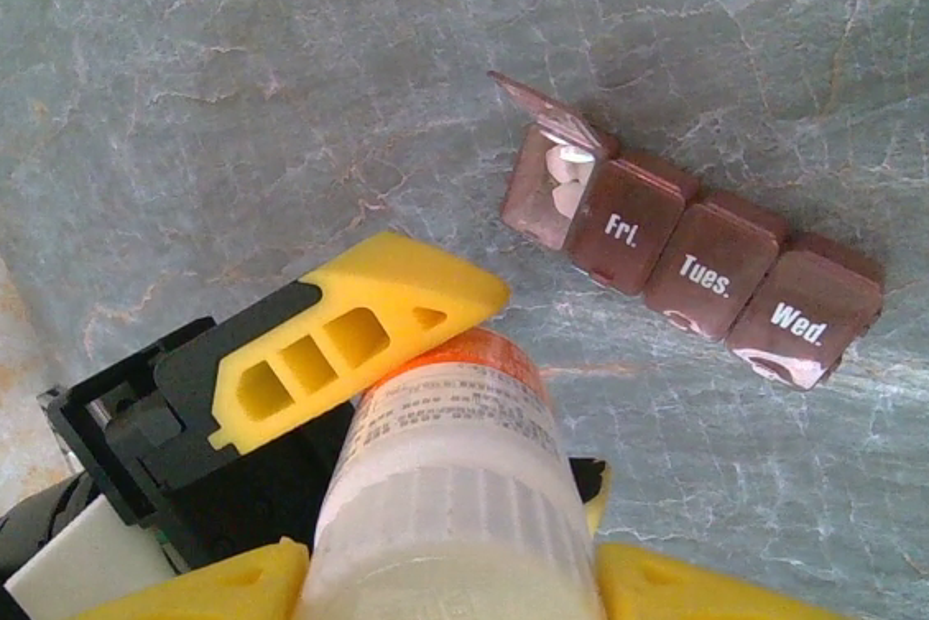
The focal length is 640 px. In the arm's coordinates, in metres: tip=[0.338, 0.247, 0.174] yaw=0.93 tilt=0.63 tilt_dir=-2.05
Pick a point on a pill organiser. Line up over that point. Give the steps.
Pill organiser: at (694, 263)
Where the gripper would land: (456, 573)
Error right in the picture ~ -0.008 m, after correcting for the viewing angle (in raw pixels, the point is right of the landing spot)
Error up in the picture ~ -0.003 m
Picture right, in the arm's axes = (cos(yaw), sin(yaw)) = (cos(0.93), sin(0.93)) = (0.598, 0.802)
Picture up, in the arm's axes = (-sin(yaw), cos(yaw)) = (-0.802, 0.598)
Move = error right * picture right + error up * picture up = -0.008 * (0.598, 0.802) + (-0.003) * (-0.802, 0.598) = (-0.002, -0.008) m
Target = tip + move = (0.338, 0.247) + (-0.002, -0.008) = (0.336, 0.239) m
Length of the move = sqrt((-0.002)**2 + (-0.008)**2) = 0.008 m
Lined up already (within 0.02 m)? 0.008 < 0.02, so yes
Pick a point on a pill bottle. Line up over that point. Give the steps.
Pill bottle: at (448, 438)
Where the gripper would land: (456, 573)
Error right in the picture ~ -0.008 m
Error up in the picture ~ 0.017 m
Picture right, in the arm's axes = (cos(yaw), sin(yaw)) = (cos(0.93), sin(0.93)) = (0.598, 0.802)
Picture up, in the arm's axes = (-sin(yaw), cos(yaw)) = (-0.802, 0.598)
Move = error right * picture right + error up * picture up = -0.008 * (0.598, 0.802) + 0.017 * (-0.802, 0.598) = (-0.018, 0.004) m
Target = tip + move = (0.338, 0.247) + (-0.018, 0.004) = (0.320, 0.251) m
Length of the move = sqrt((-0.018)**2 + 0.004**2) = 0.018 m
Lined up already (within 0.02 m)? 0.018 < 0.02, so yes
